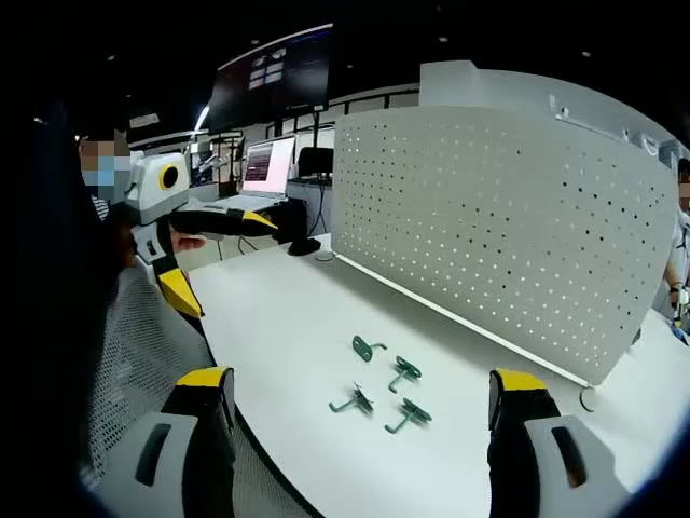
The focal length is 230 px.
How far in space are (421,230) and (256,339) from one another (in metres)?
0.338

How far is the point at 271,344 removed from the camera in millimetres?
313

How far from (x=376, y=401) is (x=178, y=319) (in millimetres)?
312

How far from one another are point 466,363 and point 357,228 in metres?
0.369

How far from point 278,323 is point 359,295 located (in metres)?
0.170

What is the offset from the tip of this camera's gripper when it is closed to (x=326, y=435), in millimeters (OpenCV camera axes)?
(-44, 129, 65)

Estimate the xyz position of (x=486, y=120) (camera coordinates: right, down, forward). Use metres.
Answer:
(0.194, -0.214, 0.249)

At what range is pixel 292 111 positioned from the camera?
58.9cm

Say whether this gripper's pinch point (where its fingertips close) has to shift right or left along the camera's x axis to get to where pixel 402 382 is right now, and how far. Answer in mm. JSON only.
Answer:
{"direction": "right", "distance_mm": 49}

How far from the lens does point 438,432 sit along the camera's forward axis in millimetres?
196

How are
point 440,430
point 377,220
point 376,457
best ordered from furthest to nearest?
point 377,220 > point 440,430 > point 376,457

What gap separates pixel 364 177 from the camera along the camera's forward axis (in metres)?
0.469

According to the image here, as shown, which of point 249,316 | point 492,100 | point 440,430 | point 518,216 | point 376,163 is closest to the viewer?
point 440,430

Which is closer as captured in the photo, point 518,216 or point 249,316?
point 518,216

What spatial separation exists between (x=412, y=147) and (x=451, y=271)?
23.2cm

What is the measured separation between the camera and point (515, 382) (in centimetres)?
7.2

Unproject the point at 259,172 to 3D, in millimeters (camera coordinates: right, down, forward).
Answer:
(-399, -377, 820)

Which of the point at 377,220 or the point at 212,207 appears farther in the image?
the point at 377,220

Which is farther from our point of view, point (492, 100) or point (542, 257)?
point (492, 100)

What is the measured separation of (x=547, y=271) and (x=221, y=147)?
534.3cm

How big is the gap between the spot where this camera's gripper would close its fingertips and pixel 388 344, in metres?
0.218

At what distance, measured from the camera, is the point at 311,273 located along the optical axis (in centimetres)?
52.4

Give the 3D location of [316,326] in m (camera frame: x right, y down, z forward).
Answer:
(-0.066, 0.102, 0.361)

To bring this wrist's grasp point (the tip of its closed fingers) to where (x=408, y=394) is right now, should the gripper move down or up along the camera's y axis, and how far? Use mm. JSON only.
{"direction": "down", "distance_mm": 109}

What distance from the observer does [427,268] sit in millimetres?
411

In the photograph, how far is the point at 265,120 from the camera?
644 millimetres

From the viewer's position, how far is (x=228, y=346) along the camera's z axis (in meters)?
0.294
